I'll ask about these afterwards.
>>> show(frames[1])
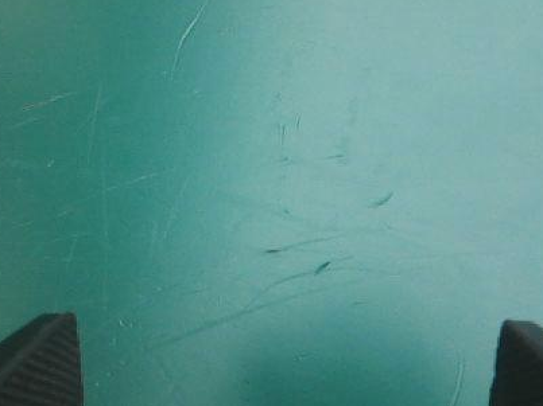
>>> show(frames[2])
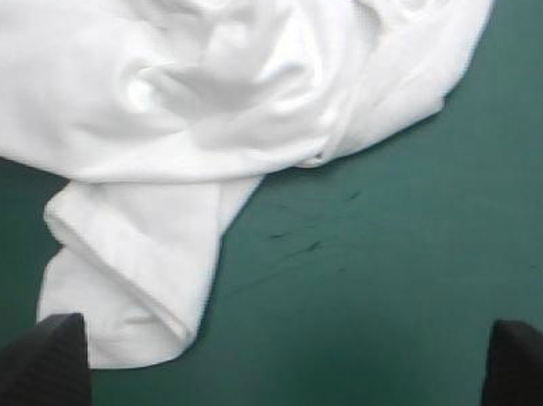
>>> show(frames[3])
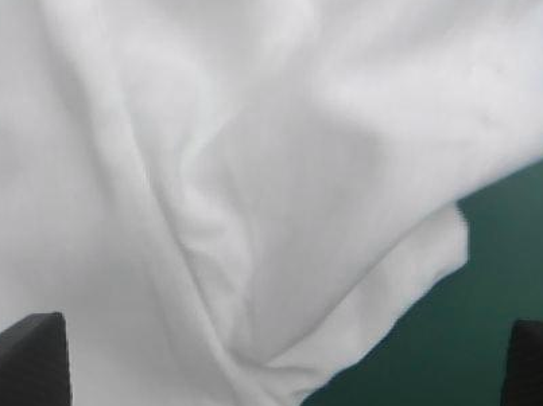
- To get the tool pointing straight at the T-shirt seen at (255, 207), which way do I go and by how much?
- left: 0.3 in, up: 0.1 in
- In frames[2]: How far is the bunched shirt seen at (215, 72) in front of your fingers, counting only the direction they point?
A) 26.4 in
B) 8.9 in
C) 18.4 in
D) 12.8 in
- B)
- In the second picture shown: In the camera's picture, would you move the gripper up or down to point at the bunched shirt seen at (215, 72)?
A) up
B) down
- A)
